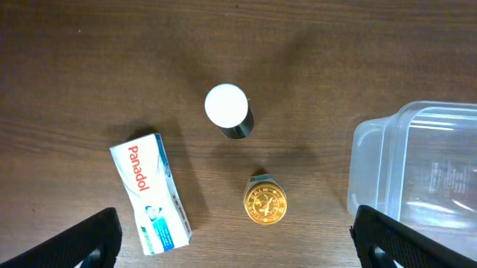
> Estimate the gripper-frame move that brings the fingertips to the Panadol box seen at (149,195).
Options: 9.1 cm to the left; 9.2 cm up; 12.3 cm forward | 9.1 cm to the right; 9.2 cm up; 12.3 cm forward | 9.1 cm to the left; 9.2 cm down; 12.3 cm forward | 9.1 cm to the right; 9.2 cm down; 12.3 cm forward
9.1 cm to the left; 9.2 cm down; 12.3 cm forward
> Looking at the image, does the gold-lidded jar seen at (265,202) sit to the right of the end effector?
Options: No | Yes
Yes
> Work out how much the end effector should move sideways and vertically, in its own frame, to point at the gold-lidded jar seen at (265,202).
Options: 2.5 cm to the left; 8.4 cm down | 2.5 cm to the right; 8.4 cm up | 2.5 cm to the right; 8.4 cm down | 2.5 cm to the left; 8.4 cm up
2.5 cm to the right; 8.4 cm down
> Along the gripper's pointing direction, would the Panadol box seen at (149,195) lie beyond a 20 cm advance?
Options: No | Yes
No
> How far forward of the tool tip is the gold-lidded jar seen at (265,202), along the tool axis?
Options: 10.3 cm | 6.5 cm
10.3 cm
